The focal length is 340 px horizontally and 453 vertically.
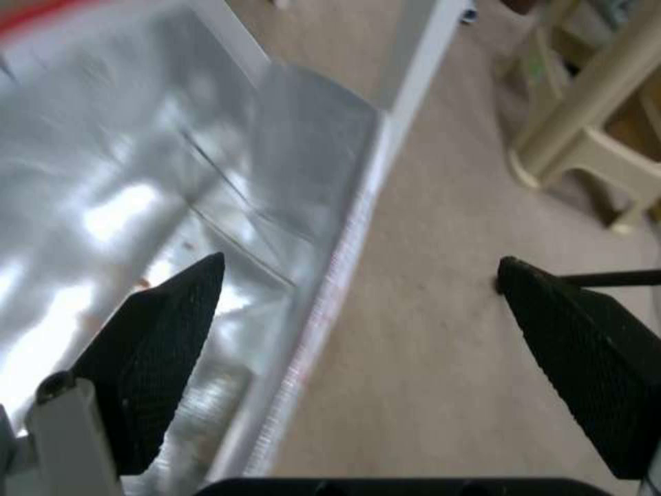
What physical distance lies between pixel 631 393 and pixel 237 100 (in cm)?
32.1

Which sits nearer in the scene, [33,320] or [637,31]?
[33,320]

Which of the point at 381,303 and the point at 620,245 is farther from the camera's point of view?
the point at 620,245

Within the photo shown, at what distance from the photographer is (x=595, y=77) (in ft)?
2.196

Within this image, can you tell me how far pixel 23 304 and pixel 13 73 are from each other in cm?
23.7

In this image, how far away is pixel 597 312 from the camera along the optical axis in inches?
3.31

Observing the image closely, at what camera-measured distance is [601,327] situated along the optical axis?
0.262 feet

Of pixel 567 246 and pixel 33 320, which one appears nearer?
pixel 33 320

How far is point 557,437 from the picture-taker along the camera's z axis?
540 mm

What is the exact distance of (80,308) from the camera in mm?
390

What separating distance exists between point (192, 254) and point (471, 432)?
0.449 m

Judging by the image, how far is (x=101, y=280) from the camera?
0.408 meters

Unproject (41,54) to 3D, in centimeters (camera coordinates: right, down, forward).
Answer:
(-19.6, -9.9, 22.2)

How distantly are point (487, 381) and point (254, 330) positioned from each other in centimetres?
37.6

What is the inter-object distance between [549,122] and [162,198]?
80.2 centimetres

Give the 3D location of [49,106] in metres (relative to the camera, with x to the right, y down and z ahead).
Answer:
(-0.217, -0.083, 0.254)

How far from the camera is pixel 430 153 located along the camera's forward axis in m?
0.715

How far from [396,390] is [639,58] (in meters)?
0.644

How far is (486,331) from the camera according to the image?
0.578 metres

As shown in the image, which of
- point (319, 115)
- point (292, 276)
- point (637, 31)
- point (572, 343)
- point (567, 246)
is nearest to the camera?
point (572, 343)

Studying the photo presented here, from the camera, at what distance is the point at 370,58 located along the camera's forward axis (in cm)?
80.0

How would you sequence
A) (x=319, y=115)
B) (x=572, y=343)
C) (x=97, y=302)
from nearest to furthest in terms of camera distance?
(x=572, y=343), (x=319, y=115), (x=97, y=302)

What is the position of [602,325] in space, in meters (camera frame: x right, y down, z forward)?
(0.065, 0.014, 0.080)
